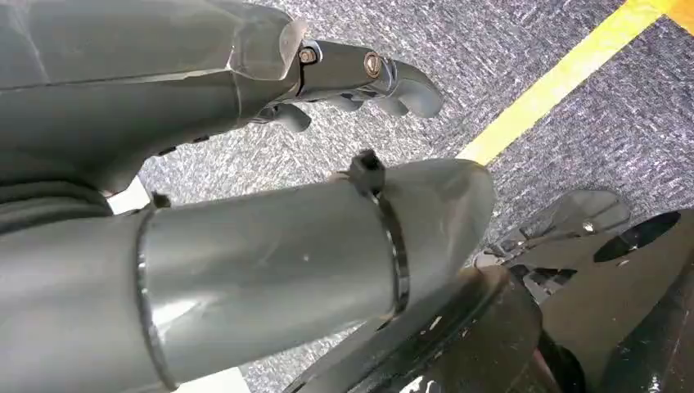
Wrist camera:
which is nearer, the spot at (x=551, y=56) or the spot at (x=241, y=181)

spot at (x=551, y=56)

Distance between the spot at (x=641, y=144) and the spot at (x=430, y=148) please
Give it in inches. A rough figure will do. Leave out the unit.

11

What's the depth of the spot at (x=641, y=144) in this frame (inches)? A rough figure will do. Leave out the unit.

18

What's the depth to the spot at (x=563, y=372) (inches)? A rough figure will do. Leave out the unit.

4

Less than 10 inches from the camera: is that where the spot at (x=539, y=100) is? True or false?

False

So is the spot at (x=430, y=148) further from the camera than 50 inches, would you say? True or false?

False

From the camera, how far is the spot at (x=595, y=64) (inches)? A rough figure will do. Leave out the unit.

18

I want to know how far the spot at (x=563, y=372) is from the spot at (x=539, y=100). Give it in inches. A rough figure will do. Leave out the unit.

20

